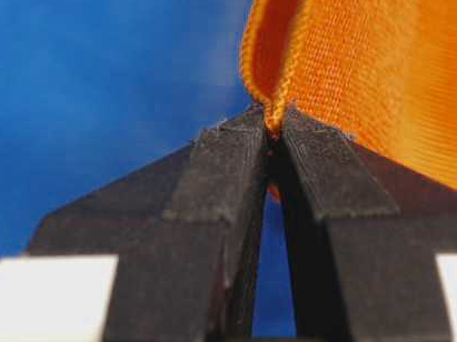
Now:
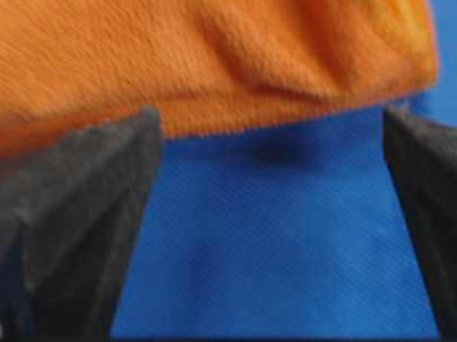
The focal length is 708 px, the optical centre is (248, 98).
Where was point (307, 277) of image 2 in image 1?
out of view
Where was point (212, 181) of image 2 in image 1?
out of view
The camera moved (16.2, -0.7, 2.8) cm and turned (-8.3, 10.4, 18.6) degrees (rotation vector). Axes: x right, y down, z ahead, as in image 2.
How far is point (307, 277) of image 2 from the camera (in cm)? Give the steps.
In image 1: out of view, so can't triangulate
Estimated depth ≈ 18.5 cm
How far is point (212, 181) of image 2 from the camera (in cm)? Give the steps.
In image 1: out of view, so can't triangulate
Estimated depth ≈ 19.2 cm
